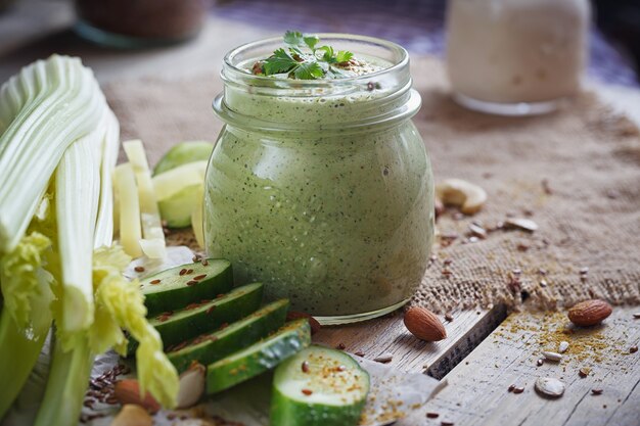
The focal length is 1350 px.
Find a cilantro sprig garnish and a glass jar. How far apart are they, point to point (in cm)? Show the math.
Cilantro sprig garnish: at (304, 59), depth: about 57.8 cm
Glass jar: at (321, 183), depth: about 55.9 cm
Offset in the image plane: about 5.4 cm
Depth offset = 57.8 - 55.9 = 1.9 cm
Distance = sqrt(offset in the image plane^2 + depth offset^2) = sqrt(5.4^2 + 1.9^2) = 5.7 cm
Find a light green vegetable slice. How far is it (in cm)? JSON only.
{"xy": [180, 193], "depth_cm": 69.0}
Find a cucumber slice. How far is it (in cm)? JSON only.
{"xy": [204, 316], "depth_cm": 55.1}
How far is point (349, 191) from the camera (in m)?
0.560
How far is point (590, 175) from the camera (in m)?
0.785
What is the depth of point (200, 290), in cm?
56.6
